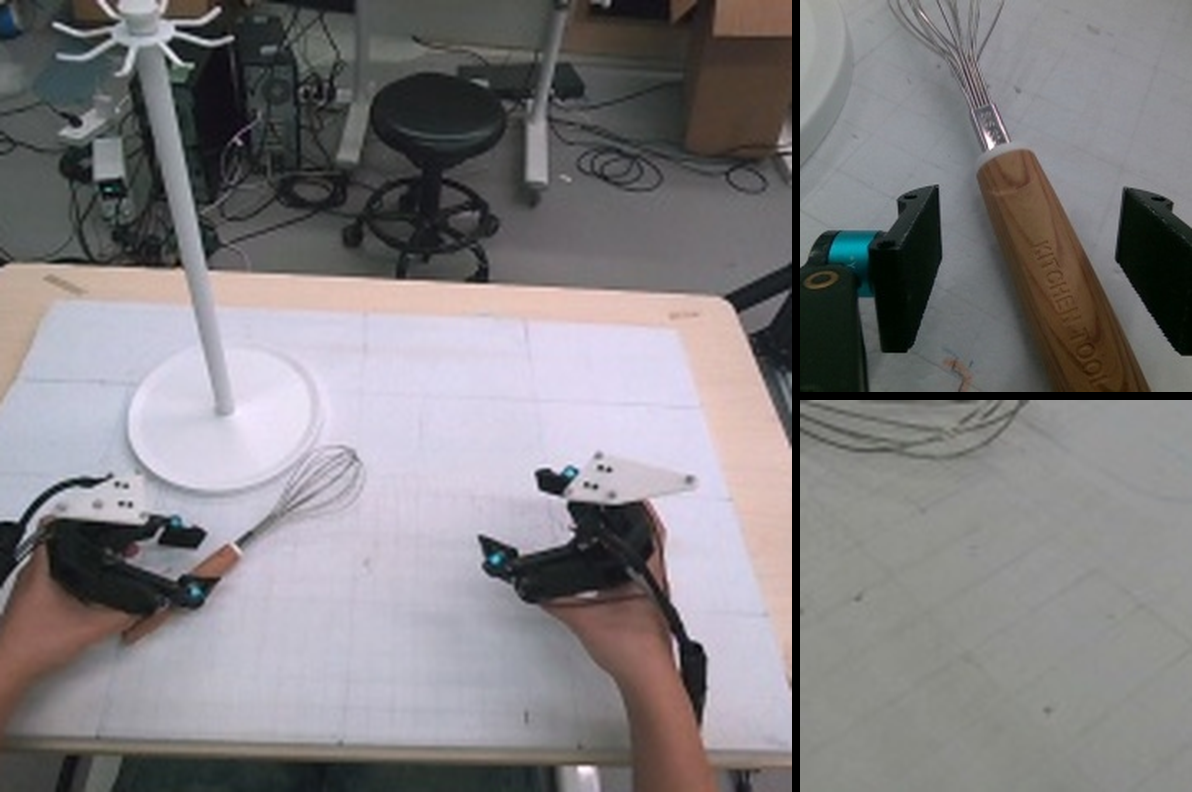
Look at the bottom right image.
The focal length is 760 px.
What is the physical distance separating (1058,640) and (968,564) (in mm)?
41

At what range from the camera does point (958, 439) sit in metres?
0.274

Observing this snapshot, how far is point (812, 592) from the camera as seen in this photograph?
0.227 metres

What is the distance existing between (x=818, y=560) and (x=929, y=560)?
3.5 centimetres

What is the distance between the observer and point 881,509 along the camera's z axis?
25.1 centimetres

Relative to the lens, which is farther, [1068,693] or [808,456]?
[808,456]

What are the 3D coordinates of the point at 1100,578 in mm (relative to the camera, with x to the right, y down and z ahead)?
(31, -5, 220)

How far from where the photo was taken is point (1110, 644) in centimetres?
20.3

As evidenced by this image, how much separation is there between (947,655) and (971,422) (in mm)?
111

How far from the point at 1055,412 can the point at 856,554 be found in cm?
9.6

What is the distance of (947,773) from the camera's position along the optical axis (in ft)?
0.595

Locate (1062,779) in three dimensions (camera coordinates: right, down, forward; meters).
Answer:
(0.016, 0.043, 0.177)

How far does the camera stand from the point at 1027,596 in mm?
218

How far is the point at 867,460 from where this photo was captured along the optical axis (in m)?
0.270

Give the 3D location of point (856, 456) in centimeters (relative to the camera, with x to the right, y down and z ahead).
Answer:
(-4.9, -5.0, 27.2)

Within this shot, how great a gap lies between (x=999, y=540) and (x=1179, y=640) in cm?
6.6

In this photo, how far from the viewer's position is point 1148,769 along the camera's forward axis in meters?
0.177

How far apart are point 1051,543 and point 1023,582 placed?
1.8 cm

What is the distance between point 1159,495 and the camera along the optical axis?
9.58 inches
